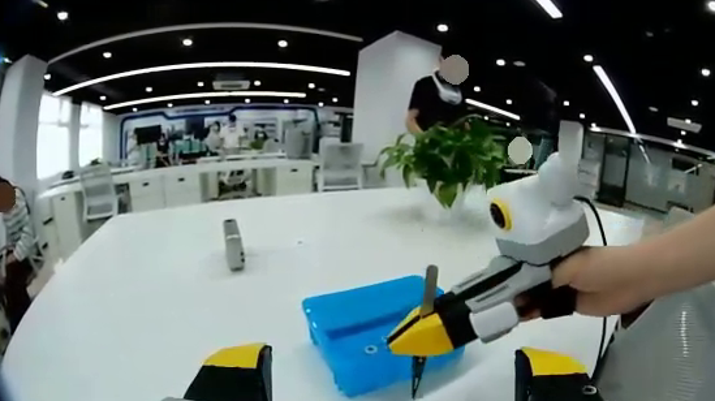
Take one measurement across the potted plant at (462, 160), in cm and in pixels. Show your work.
Physical span ~ 32.8 cm
Endpoints: (402, 177), (504, 149)
Span in the image = sqrt((504 - 402)**2 + (177 - 149)**2) = 106 px
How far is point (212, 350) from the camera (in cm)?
23.9
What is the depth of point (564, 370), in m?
0.081
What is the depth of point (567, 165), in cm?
17.4
